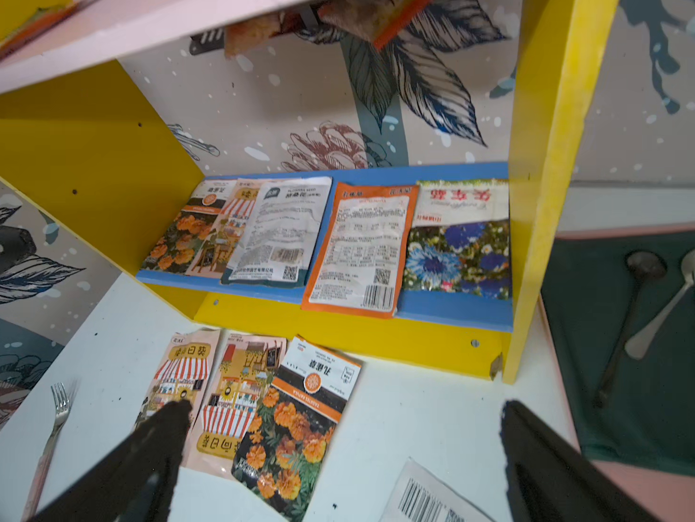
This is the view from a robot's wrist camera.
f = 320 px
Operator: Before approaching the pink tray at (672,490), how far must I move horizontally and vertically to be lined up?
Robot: Right 29 cm; down 23 cm.
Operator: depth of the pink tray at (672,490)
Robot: 28 cm.
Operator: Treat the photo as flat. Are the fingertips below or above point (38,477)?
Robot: Above.
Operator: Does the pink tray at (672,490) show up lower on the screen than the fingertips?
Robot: Yes.
